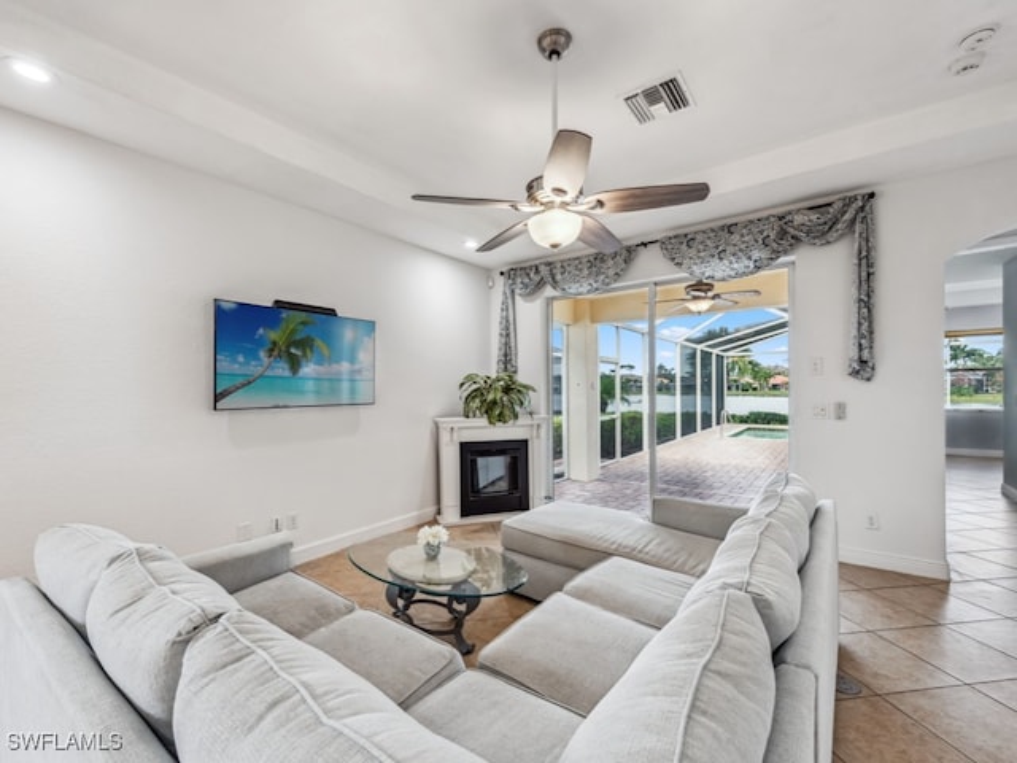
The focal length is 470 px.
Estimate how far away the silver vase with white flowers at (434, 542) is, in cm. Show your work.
Edge pixels: (433, 524), (433, 560)
True size: about 18.0 cm
Apparent size = 560 - 524 = 36 px
Distance = focal length * true size / apparent size = 470 * 18.0 / 36 = 235.0 cm
